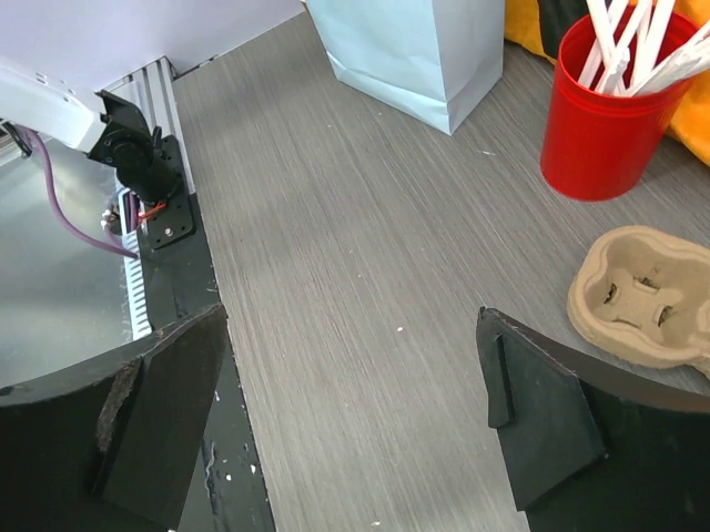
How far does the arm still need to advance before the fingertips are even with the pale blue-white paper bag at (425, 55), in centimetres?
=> 37.9 centimetres
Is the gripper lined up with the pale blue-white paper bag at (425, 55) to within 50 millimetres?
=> No
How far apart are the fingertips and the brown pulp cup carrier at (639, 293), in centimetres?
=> 35.5 centimetres
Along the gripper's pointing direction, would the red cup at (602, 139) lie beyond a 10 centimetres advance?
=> Yes
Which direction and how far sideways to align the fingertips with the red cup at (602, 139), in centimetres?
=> Right: 22.0 centimetres
